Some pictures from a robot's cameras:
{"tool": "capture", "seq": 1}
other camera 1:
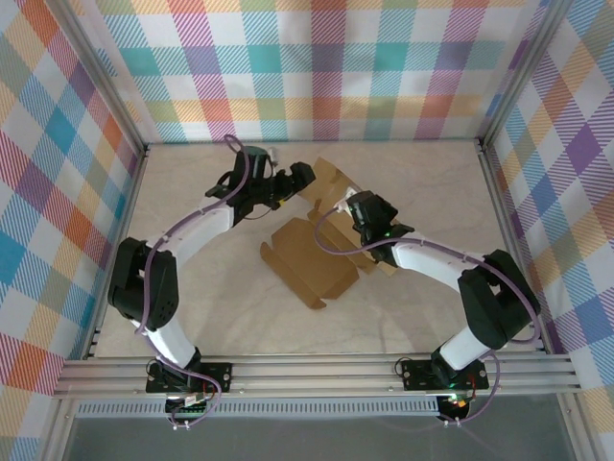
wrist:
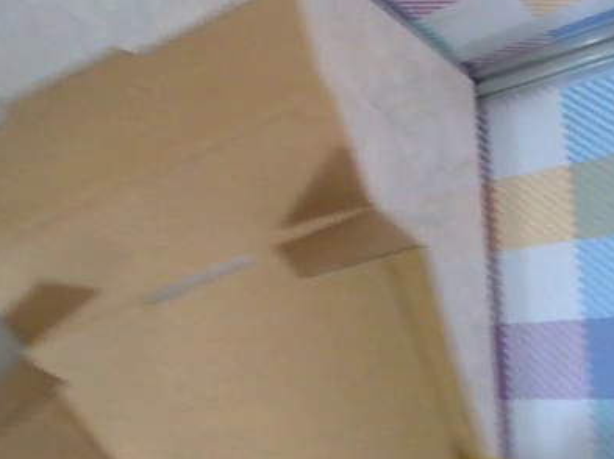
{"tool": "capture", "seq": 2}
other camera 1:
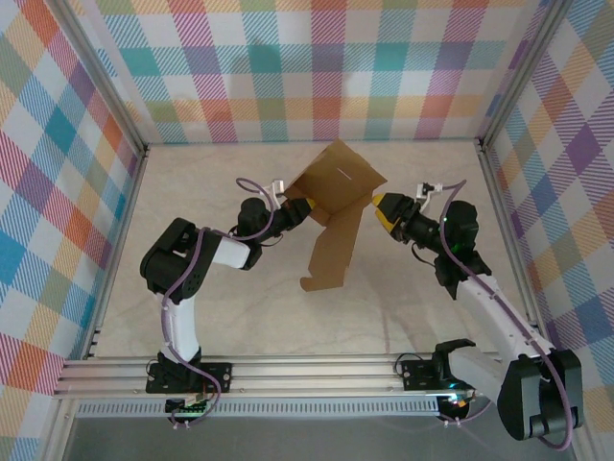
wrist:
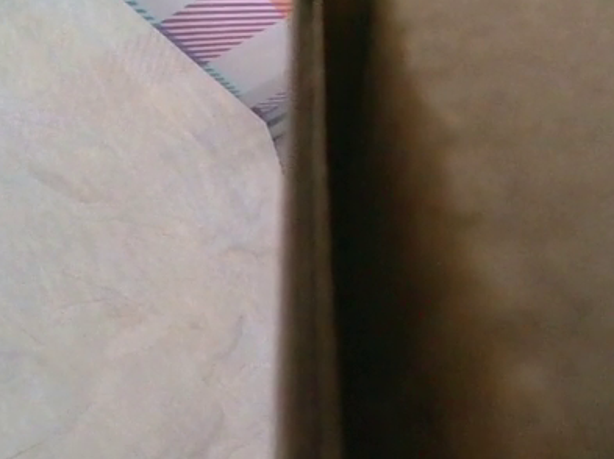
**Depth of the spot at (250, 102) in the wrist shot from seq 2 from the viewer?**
About 723mm.

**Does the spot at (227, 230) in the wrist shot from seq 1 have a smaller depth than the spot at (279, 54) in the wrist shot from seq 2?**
Yes.

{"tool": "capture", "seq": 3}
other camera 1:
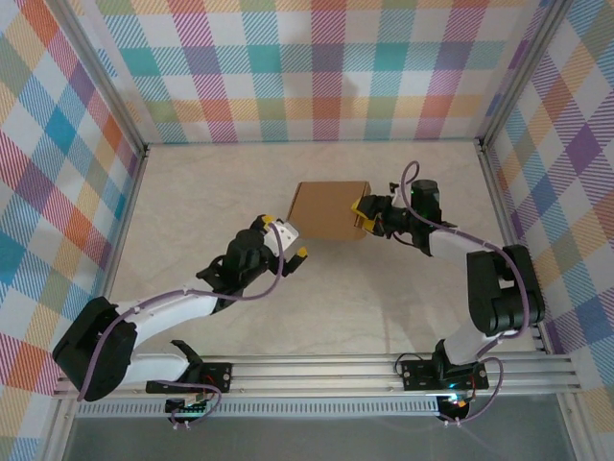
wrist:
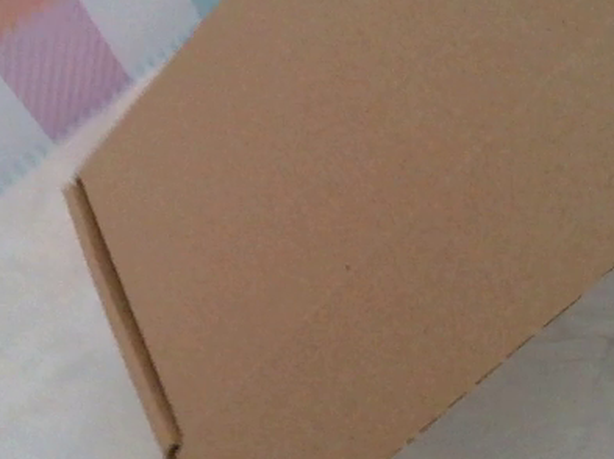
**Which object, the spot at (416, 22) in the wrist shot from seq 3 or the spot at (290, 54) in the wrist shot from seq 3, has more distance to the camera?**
The spot at (290, 54) in the wrist shot from seq 3.

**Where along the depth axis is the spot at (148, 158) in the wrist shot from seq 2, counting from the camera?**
About 394mm.

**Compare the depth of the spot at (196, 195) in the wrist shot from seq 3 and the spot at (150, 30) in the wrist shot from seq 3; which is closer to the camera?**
The spot at (196, 195) in the wrist shot from seq 3.

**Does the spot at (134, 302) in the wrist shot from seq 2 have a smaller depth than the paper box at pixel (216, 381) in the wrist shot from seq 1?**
No.

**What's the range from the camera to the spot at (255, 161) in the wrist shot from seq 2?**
About 620mm.

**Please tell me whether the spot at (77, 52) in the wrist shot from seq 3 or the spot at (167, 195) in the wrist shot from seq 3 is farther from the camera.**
The spot at (77, 52) in the wrist shot from seq 3.

